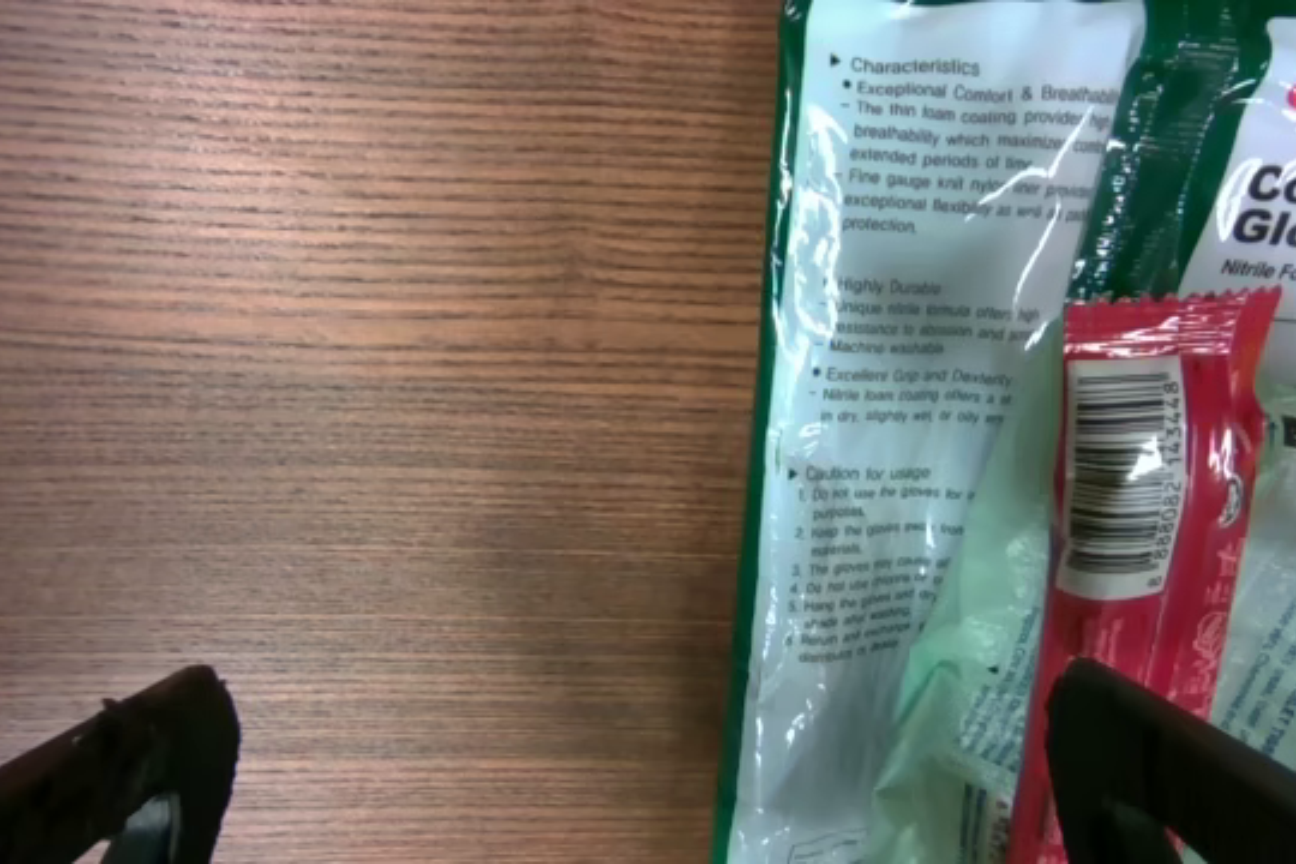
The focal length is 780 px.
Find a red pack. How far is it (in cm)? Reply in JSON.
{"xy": [1160, 358], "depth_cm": 9.9}
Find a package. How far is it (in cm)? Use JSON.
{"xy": [942, 140], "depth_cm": 12.4}
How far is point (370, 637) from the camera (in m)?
0.158
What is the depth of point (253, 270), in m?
0.139
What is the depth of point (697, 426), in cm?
14.9
